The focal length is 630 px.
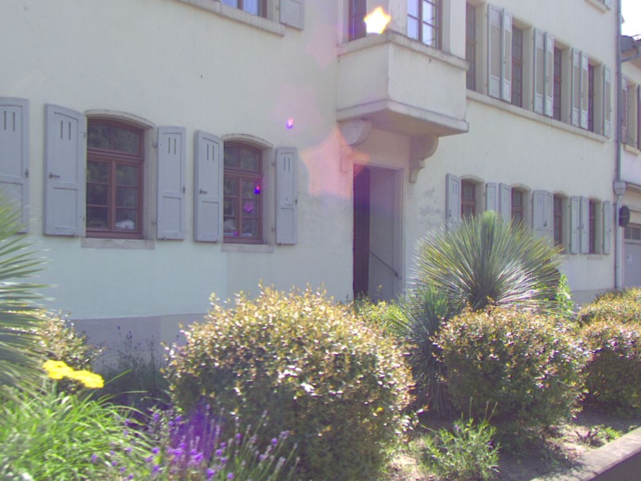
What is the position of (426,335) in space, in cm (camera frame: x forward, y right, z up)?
(574, 90, -80)

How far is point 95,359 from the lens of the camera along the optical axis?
289 inches

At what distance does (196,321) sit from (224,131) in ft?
8.64

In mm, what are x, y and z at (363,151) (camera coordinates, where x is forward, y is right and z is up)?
(11324, 702, 1482)

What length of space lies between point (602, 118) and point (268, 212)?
1333 centimetres

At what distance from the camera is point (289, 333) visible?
984cm

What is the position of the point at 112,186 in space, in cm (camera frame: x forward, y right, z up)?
(777, -264, 67)

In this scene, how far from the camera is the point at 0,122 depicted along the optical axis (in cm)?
651

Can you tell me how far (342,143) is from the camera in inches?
428

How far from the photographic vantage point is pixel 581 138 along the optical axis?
59.5 feet

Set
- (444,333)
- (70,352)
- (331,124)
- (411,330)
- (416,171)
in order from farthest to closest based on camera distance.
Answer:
1. (416,171)
2. (331,124)
3. (70,352)
4. (411,330)
5. (444,333)

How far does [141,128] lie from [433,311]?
15.1 feet

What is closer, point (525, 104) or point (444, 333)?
point (444, 333)

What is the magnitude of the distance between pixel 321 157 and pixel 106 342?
4754 millimetres

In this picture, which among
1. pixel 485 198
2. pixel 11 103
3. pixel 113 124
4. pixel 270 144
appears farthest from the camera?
pixel 485 198

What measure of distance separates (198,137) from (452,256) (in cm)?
418

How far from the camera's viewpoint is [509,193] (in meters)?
15.1

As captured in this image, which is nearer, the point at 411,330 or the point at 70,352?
the point at 411,330

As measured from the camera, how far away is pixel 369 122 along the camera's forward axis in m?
10.7

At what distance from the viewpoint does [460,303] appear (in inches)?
218

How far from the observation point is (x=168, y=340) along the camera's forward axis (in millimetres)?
8136

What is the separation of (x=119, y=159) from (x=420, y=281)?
426 cm

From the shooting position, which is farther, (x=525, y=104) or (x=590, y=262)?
(x=590, y=262)
